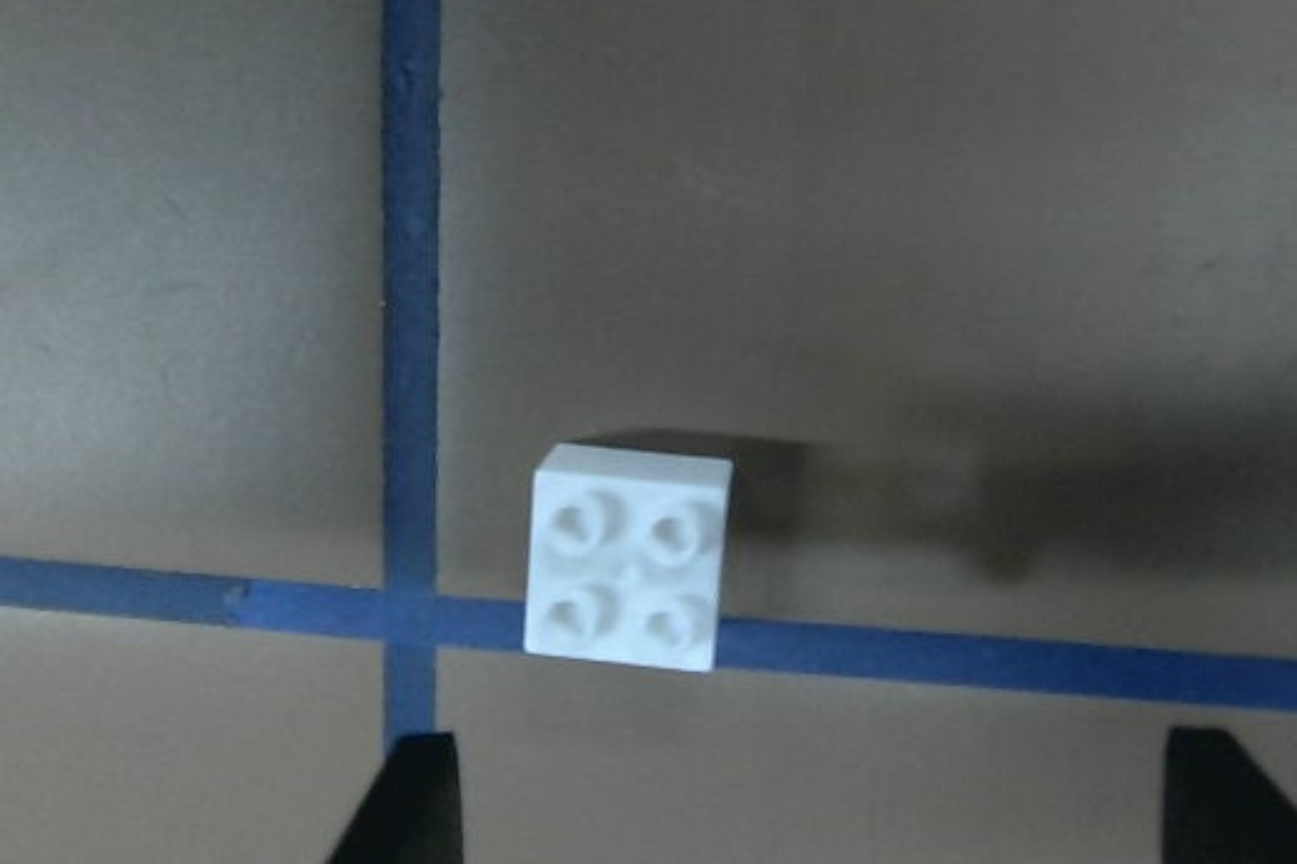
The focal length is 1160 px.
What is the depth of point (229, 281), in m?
0.208
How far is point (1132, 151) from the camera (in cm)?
19.4
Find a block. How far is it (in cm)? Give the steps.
Pixel: (629, 522)
Edges: (615, 661), (635, 451)
Size in pixels = √((635 − 615)² + (661 − 451)²) = 211 px
True size ≈ 3.5 cm
Distance = focal length × true size ÷ size in pixels = 1160 × 3.5 ÷ 211 = 19.2 cm
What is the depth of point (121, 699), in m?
0.221
